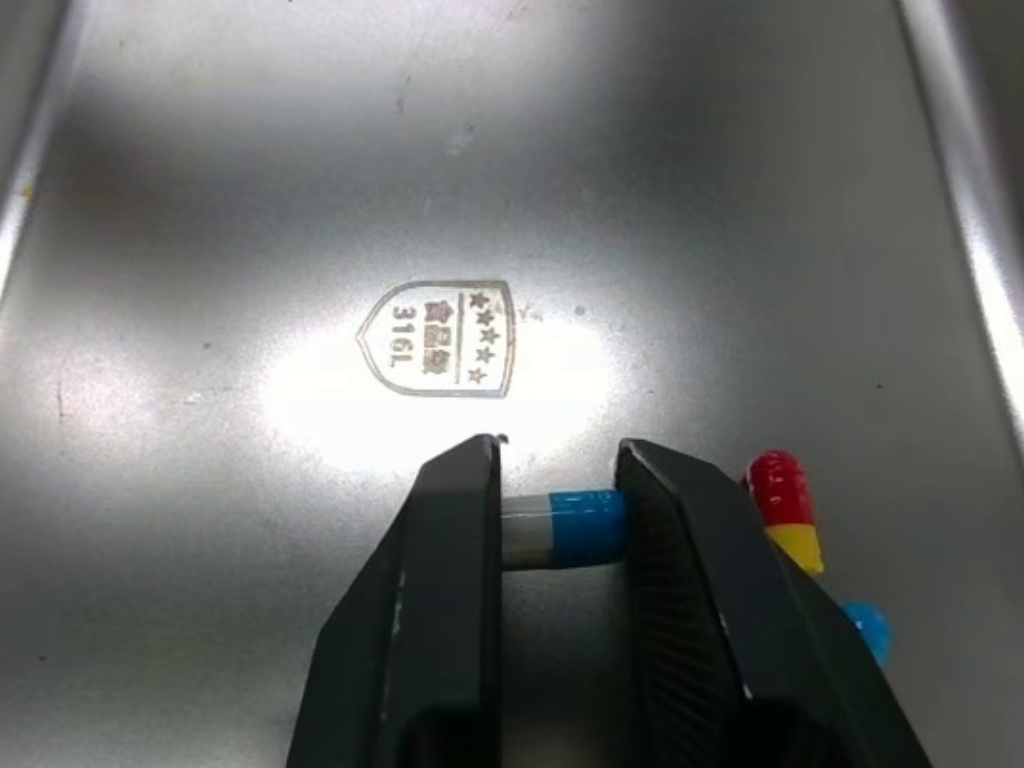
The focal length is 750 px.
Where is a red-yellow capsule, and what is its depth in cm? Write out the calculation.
Location: (774, 478)
Endpoints: (763, 453), (818, 573)
Apparent size = √((818 - 763)² + (573 - 453)²) = 132 px
Actual size ≈ 1.8 cm
Depth = focal length · actual size / apparent size = 750 · 1.8 / 132 = 10.2 cm
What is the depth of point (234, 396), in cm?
11.3
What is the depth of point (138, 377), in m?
0.11
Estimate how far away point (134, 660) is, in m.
0.10
